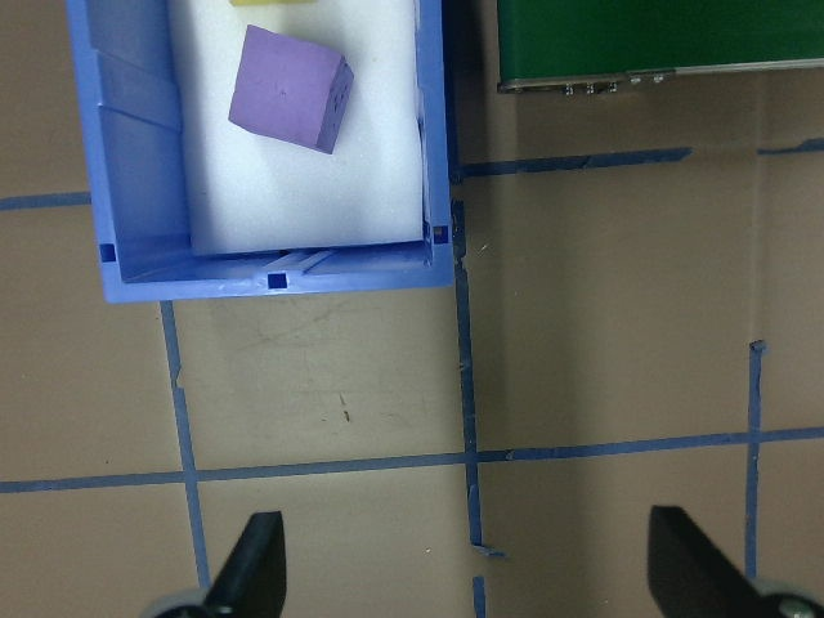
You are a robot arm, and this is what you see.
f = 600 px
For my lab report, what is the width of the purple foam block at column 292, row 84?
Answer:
Just about 72 mm.
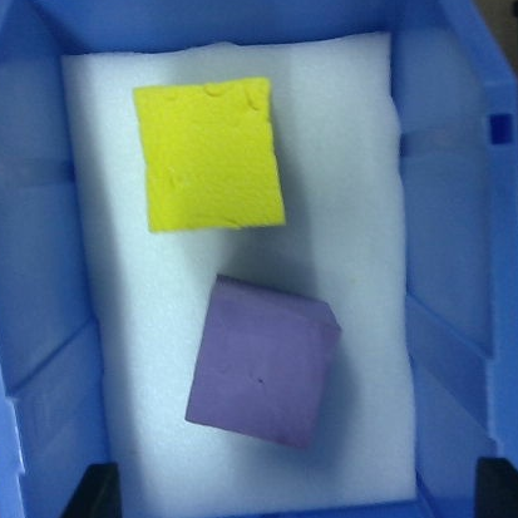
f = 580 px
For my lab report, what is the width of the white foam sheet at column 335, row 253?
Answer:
Just about 169 mm.
